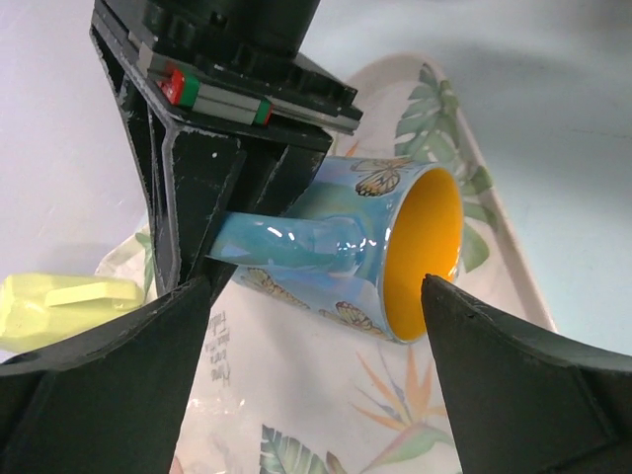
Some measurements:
Laterally, the mug near 376,224 lies away from the gripper tips by 2.2 cm to the right.
Depth-wise, along the approach, the mug near 376,224 lies in front of the fingers by 1.0 cm.
The flowered tray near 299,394 lies to the gripper's left.
